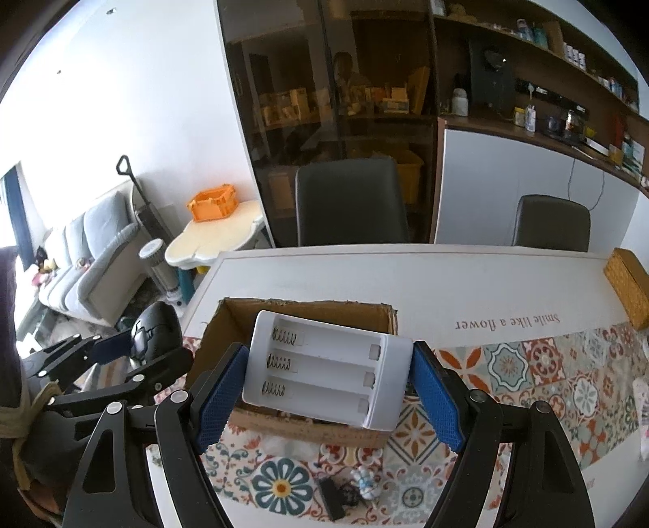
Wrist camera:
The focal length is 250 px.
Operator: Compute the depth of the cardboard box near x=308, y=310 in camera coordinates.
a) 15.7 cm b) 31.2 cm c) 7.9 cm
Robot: b) 31.2 cm
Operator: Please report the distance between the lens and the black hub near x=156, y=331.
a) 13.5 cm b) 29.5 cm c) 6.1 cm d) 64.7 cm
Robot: a) 13.5 cm
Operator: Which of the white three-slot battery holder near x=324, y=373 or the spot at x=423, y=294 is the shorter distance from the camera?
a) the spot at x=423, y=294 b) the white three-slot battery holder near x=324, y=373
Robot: b) the white three-slot battery holder near x=324, y=373
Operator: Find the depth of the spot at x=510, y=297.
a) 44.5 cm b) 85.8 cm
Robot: a) 44.5 cm
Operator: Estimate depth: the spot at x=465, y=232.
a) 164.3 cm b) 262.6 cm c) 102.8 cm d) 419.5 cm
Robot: c) 102.8 cm
